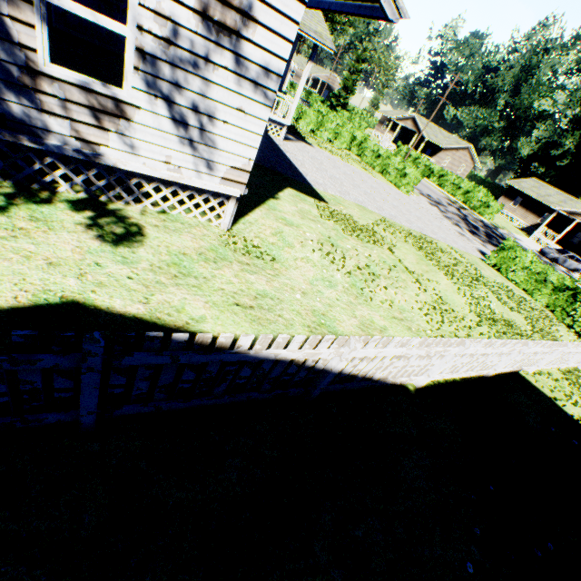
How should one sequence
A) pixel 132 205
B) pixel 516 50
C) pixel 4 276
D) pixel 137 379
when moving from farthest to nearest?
pixel 516 50, pixel 132 205, pixel 4 276, pixel 137 379

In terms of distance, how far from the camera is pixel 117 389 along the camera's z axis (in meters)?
2.49

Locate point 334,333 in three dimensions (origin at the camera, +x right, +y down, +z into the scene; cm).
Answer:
(80, 79, 531)

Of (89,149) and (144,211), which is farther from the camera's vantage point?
(144,211)

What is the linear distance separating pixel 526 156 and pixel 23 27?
248ft

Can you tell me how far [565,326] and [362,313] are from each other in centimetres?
1665

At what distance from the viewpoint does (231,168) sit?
5.47m

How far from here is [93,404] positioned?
7.79 ft

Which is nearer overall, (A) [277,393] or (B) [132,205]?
(A) [277,393]

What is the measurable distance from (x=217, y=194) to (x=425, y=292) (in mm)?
6282

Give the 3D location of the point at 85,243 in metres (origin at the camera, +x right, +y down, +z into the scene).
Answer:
(-3.02, -0.69, 4.29)

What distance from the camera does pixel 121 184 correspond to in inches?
228

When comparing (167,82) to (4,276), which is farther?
(167,82)

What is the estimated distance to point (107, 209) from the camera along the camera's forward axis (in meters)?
5.04

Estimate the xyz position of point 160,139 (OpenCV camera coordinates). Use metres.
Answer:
(-2.13, -2.47, 4.75)

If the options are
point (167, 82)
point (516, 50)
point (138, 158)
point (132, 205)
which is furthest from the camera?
point (516, 50)

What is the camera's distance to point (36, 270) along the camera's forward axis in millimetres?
3586

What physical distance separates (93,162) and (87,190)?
531 millimetres

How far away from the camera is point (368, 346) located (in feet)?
11.6

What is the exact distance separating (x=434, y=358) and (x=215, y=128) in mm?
5241

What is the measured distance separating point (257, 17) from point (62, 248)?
4.25 m

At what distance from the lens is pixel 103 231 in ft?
15.0

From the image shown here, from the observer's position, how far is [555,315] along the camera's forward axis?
16.3 metres
